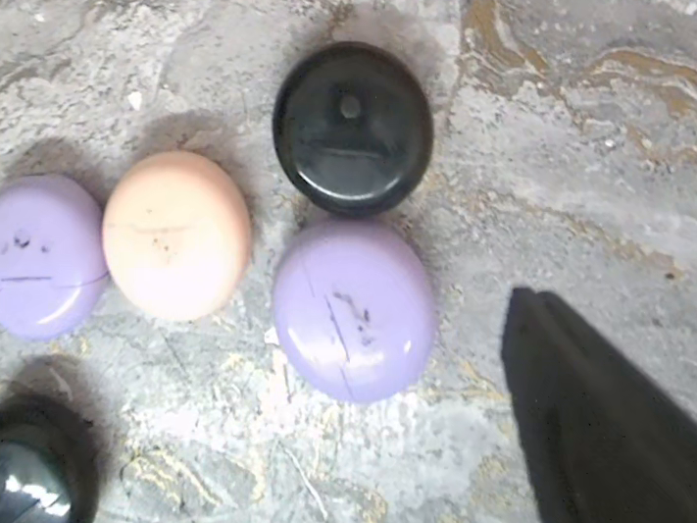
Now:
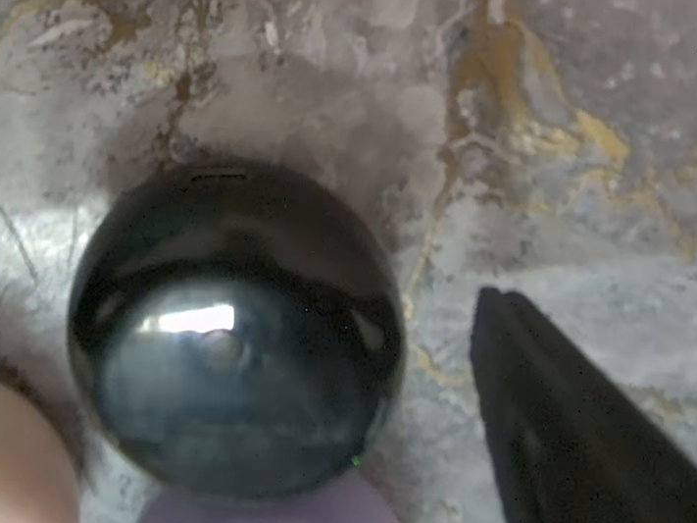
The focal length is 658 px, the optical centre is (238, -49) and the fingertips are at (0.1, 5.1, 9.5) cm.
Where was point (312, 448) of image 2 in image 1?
[388, 168]
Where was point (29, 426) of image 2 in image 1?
[236, 199]
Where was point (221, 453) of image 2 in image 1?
[343, 166]
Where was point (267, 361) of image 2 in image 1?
[371, 118]
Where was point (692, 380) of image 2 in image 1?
[589, 209]
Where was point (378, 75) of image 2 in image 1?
[428, 17]
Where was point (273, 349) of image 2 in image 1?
[375, 113]
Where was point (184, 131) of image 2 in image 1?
[335, 37]
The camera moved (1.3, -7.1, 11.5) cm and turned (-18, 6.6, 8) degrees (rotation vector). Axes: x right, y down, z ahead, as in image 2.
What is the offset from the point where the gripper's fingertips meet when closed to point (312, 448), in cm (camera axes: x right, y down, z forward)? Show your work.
Match in image 1: (388, 168)
Lens distortion: small
Without the rotation = (388, 168) rotated by (18, -6.6, -8) degrees = (317, -64)
Disparity in y = -64 - 448 = -512 px
Pixels from centre = -64 - (-49) = -15 px
Depth = (focal length · move down - pixels from centre · move ahead) / disparity = (658 · (-7.1) - (-15) · 11.5) / (-512) = (-4671.8 - (-172.5)) / (-512) = -4499.3 / (-512) = 8.8 cm
Right of the camera ≈ 1.0 cm
Down from the camera ≈ 6.2 cm
From the fingertips = (right, down, depth) - fingertips = (1.0, 6.2, 8.8) - (0.1, 5.1, 9.5) = (0.9, 1.1, -0.7) cm
Between the fingers? yes
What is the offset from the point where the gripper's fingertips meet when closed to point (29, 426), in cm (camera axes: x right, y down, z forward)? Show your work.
Match in image 1: (236, 199)
Lens distortion: small
Without the rotation = (236, 199) rotated by (18, -6.6, -8) degrees = (181, -14)
Disparity in y = -14 - 426 = -440 px
Pixels from centre = -14 - (-49) = 35 px
Depth = (focal length · move down - pixels from centre · move ahead) / disparity = (658 · (-7.1) - 35 · 11.5) / (-440) = (-4671.8 - 402.5) / (-440) = -5074.3 / (-440) = 11.5 cm
Right of the camera ≈ -3.6 cm
Down from the camera ≈ 7.7 cm
From the fingertips = (right, down, depth) - fingertips = (-3.6, 7.7, 11.5) - (0.1, 5.1, 9.5) = (-3.7, 2.6, 2.0) cm
Between the fingers? no
